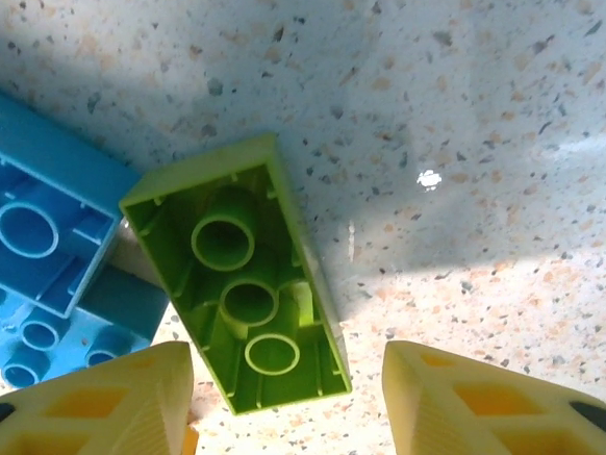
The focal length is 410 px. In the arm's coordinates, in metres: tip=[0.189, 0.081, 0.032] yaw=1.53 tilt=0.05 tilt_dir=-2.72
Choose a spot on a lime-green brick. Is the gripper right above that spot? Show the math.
Lime-green brick: at (243, 273)
Going straight down, the gripper lands at: (286, 345)
Gap right in the picture ≈ -0.009 m
Gap up in the picture ≈ 0.022 m
Picture right, in the arm's axes = (cos(yaw), sin(yaw)) = (cos(1.53), sin(1.53)) = (0.041, 0.999)
Picture up, in the arm's axes = (-sin(yaw), cos(yaw)) = (-0.999, 0.041)
Move = gap right * picture right + gap up * picture up = -0.009 * (0.041, 0.999) + 0.022 * (-0.999, 0.041) = (-0.022, -0.008) m
New position = tip + move = (0.189, 0.081) + (-0.022, -0.008) = (0.167, 0.073) m
Length of the move = sqrt((-0.022)^2 + (-0.008)^2) = 0.023 m
Lined up (within 0.02 m)? 0.023 >= 0.02, so no
